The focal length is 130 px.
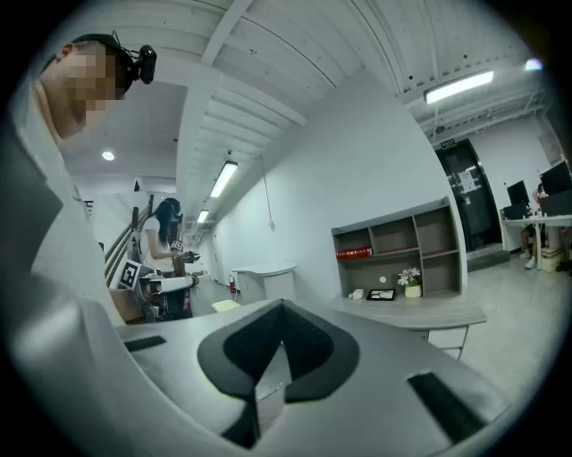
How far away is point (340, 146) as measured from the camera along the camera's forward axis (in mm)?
1115

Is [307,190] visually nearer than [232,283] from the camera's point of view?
Yes

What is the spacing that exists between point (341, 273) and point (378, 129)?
125.1 centimetres

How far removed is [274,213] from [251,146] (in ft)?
3.666

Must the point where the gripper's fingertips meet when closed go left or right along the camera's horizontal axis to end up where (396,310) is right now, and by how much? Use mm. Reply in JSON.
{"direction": "right", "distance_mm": 658}

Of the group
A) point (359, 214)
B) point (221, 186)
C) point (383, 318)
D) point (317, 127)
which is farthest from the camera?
point (221, 186)

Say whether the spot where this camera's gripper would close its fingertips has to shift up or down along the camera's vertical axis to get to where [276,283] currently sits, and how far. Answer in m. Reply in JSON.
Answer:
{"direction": "down", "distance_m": 0.424}

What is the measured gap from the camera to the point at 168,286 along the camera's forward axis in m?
0.205

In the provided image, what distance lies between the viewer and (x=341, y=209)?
3.775 ft

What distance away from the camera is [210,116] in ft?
3.923

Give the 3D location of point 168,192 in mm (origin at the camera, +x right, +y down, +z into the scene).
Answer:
(-4009, -1212, 3634)

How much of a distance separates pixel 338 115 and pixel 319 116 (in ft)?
0.822

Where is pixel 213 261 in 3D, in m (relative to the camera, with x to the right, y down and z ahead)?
(-2.524, 1.141, 4.233)

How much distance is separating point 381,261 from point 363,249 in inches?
8.41

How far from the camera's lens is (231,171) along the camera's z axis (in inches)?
71.53

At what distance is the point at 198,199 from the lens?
294.9 cm

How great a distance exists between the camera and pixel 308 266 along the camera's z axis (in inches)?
55.91

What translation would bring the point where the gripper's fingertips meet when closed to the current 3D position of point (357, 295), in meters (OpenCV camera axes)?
(0.547, 0.463, 0.784)

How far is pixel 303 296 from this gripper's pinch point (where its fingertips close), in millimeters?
1569

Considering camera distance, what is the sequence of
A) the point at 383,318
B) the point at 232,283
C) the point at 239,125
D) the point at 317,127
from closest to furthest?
the point at 383,318 → the point at 317,127 → the point at 239,125 → the point at 232,283

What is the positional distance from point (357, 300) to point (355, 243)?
17.84 inches

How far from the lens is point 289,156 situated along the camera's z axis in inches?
63.88

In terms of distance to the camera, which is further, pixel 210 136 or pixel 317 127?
pixel 210 136

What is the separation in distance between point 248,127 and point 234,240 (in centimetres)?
221.3

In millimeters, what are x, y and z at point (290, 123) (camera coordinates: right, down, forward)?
(58, -1423, 1565)

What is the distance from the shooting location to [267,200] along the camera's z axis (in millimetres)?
1952

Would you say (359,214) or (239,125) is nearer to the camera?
(359,214)
